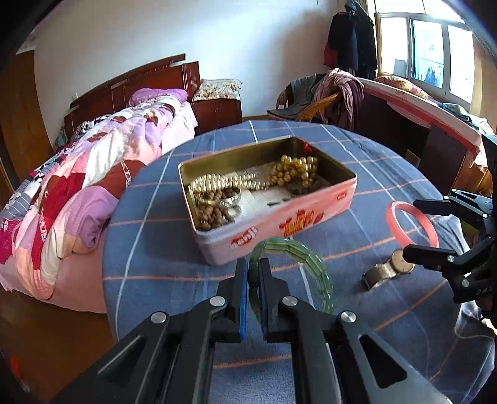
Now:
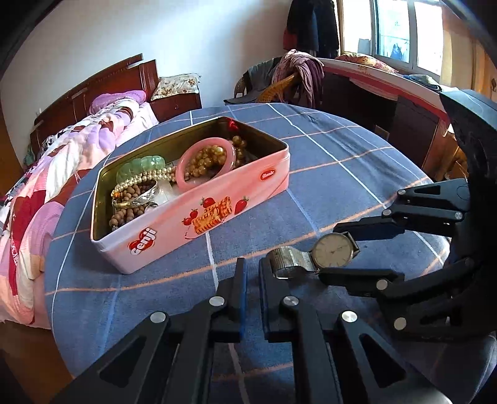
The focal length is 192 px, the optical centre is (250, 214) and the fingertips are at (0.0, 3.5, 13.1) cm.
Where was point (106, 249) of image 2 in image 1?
[210, 241]
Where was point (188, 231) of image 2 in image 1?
[278, 233]
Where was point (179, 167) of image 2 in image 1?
[259, 177]
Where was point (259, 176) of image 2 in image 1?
[336, 197]
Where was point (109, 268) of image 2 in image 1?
[194, 258]
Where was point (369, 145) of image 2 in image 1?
[408, 177]
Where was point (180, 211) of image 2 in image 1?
[280, 217]
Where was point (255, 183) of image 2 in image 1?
[332, 202]
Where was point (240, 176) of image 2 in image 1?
[326, 196]
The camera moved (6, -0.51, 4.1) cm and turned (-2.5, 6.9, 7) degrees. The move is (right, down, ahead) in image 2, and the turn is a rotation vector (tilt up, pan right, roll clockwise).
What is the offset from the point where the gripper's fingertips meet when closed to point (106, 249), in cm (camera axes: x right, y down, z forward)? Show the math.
In image 1: (210, 241)
Lens distortion: too large to triangulate
Depth ≈ 11.4 cm
Right of the camera ≈ -11.1 cm
Down from the camera ≈ 2.7 cm
Offset = (right, down, depth) - fingertips = (-11.1, 2.7, 11.4) - (0.0, 3.5, 13.1) = (-11.1, -0.8, -1.7) cm
If I closed now, would that point be between the fingertips? no
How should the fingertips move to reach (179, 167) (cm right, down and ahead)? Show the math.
In image 1: (259, 177)
Lens distortion: too large to triangulate
Depth ≈ 21.8 cm
Right of the camera ≈ -8.7 cm
Down from the camera ≈ -5.8 cm
Offset = (right, down, depth) - fingertips = (-8.7, -5.8, 21.8) - (0.0, 3.5, 13.1) = (-8.7, -9.3, 8.7) cm
If I closed now, would that point be between the fingertips? no
